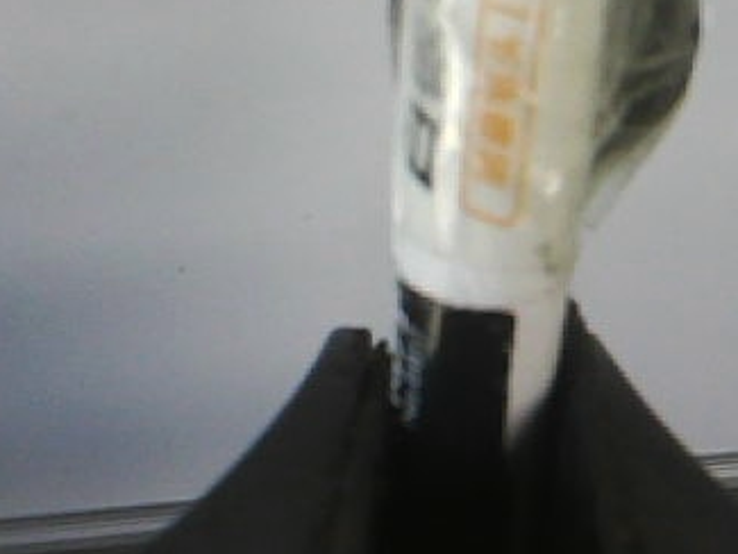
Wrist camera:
Between the spot at pixel x=527, y=534 and the spot at pixel x=185, y=421, the more distant from the lens is the spot at pixel x=185, y=421.
The distance between the lens and the spot at pixel x=210, y=257 is 269 mm.
The spot at pixel x=105, y=82 sits deeper in the scene than the spot at pixel x=596, y=30, by 144 mm.
The spot at pixel x=364, y=434 has a depth from the camera of 100 mm.
Measured from the camera, the spot at pixel x=101, y=121 is 238 mm away.
The real-world distance between the spot at pixel x=105, y=82 and the spot at pixel x=527, y=534 is approximately 155 mm.
